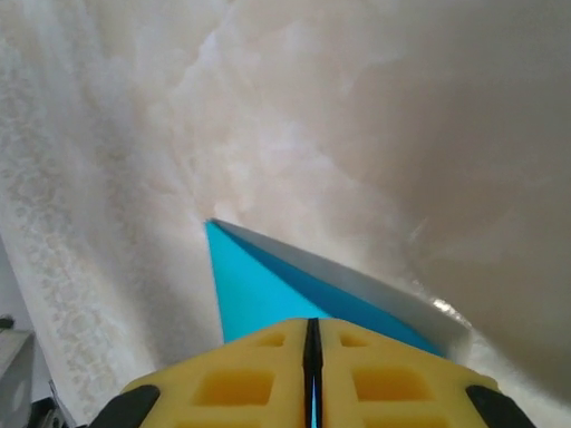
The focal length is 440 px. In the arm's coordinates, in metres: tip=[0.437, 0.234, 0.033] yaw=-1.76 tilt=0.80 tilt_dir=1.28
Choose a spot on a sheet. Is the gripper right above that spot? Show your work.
Sheet: pixel (252, 285)
Where the gripper would land: (375, 296)
Gap right in the image ≈ -0.046 m
Gap up in the image ≈ -0.020 m (measured parallel to the ground, though from here the point appears above the landing spot)
Image right, in the arm's axes = (cos(yaw), sin(yaw)) = (cos(-1.76), sin(-1.76)) = (-0.188, -0.982)
Image up, in the arm's axes = (-sin(yaw), cos(yaw)) = (0.982, -0.188)
Move = gap right * image right + gap up * image up = -0.046 * (-0.188, -0.982) + (-0.020) * (0.982, -0.188) = (-0.011, 0.049) m
Goal = tip + move = (0.437, 0.234) + (-0.011, 0.049) = (0.426, 0.283) m
Distance to move = sqrt((-0.011)^2 + 0.049^2) = 0.050 m
Lined up (within 0.02 m)? 0.050 >= 0.02, so no
